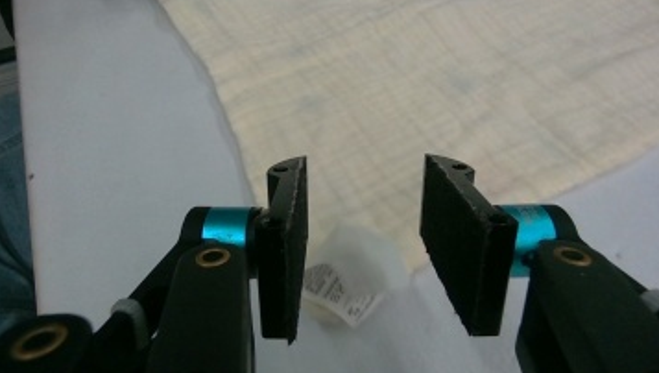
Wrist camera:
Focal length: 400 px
- point <538, 327> distance from lens: 7cm
- depth to the small white sewn-in label @ <340, 290>: 16cm
- camera range to point <608, 198>: 18cm
- measured depth of point <654, 161>: 19cm
- range the small white sewn-in label @ <340, 290> to point <115, 58>: 21cm
- depth to point <255, 63>: 24cm
- lens-to-point <480, 128> distance: 20cm
- point <115, 58> z distance from camera: 25cm
